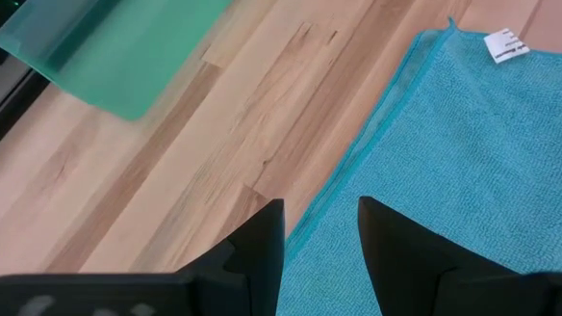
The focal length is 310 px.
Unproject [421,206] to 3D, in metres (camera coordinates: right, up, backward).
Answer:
(0.092, -0.032, -0.202)

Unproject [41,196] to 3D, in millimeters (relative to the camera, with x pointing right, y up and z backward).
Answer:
(-242, -39, -320)

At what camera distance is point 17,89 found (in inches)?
14.73

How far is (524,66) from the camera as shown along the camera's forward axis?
214 mm

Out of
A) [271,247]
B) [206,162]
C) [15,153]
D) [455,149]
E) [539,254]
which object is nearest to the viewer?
[271,247]

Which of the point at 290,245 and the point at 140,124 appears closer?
the point at 290,245

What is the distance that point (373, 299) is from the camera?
0.192 metres

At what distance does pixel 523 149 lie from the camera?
19.5 centimetres

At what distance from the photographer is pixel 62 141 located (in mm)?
342

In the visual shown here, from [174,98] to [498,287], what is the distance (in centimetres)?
31.3

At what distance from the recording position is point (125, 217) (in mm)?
278

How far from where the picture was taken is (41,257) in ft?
0.950

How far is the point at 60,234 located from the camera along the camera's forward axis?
0.963ft

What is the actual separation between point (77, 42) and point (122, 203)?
0.242 metres

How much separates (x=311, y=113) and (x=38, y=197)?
289 millimetres

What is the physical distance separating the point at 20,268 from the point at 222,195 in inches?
8.25

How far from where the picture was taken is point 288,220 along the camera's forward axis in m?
0.230

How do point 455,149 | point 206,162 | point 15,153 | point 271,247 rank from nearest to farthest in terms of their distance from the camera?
point 271,247, point 455,149, point 206,162, point 15,153

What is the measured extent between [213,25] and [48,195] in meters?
0.242

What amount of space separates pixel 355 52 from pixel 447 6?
0.278ft

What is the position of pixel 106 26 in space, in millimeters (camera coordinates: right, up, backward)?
(-220, 165, -395)

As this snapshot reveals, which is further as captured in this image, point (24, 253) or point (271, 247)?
point (24, 253)

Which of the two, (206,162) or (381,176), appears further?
(206,162)
